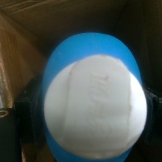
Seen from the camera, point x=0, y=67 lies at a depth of 8 cm.
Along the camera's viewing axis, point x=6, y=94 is 8 cm out.
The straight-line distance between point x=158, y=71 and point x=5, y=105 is 9 cm.
